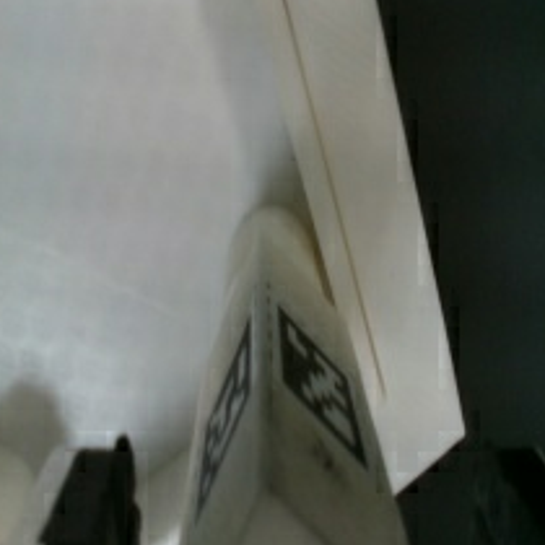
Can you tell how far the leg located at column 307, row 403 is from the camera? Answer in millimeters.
Maybe 78 millimeters.
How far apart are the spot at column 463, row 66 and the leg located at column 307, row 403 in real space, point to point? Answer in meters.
The distance is about 0.095 meters.
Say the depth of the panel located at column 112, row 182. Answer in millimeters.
I'd say 134 millimeters.
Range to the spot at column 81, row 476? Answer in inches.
About 3.0 inches from the camera.
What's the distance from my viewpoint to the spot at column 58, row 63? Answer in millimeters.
126 millimeters from the camera.
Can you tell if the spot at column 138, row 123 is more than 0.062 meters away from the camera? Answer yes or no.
Yes
